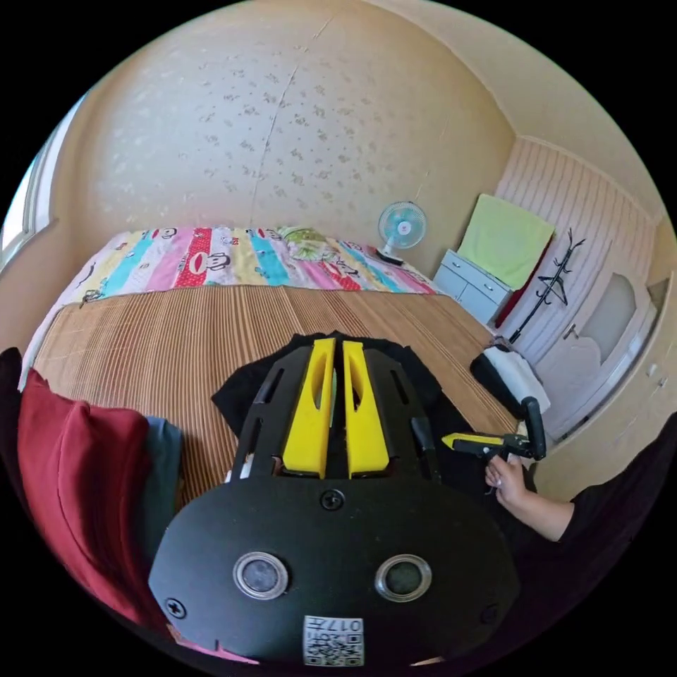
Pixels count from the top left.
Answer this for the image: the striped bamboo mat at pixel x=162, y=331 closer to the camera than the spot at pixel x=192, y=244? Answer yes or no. Yes
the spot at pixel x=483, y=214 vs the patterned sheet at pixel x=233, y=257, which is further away The spot at pixel x=483, y=214
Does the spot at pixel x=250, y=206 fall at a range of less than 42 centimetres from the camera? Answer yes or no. No
